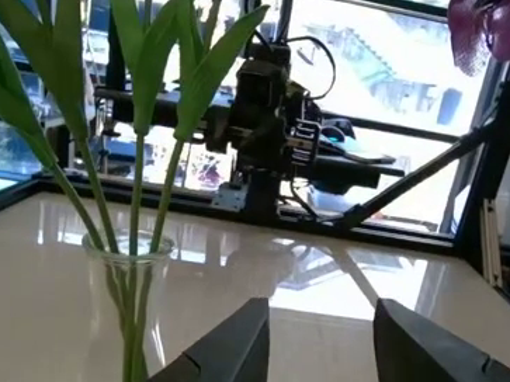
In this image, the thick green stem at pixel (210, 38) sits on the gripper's left.
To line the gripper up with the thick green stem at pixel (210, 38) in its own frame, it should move 5.3 cm left and 7.4 cm up.
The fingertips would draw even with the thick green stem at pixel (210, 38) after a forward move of 18.9 cm.
